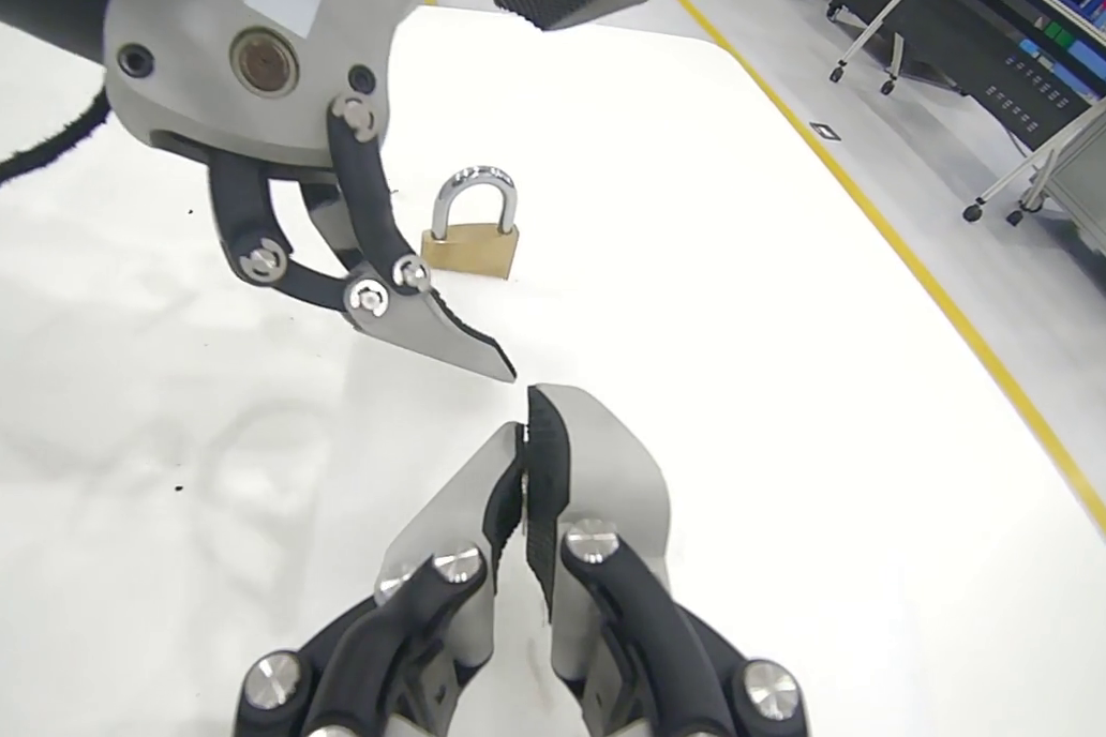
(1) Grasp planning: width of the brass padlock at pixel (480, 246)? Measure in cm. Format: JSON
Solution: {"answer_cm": 3.8}
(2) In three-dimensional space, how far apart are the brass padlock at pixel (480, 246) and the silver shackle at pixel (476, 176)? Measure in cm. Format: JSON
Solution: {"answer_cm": 3.4}
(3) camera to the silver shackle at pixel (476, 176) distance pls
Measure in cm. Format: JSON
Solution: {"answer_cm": 21.0}
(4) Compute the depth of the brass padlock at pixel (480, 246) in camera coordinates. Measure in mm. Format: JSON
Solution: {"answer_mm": 236}
